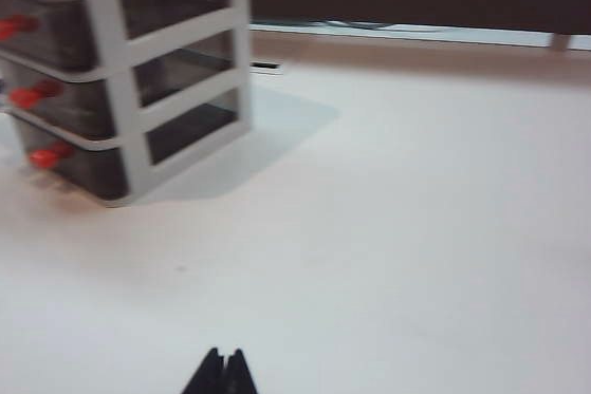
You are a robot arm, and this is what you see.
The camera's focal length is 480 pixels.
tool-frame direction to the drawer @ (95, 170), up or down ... down
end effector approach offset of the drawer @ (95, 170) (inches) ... 9.3
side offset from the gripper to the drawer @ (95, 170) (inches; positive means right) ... -4.9
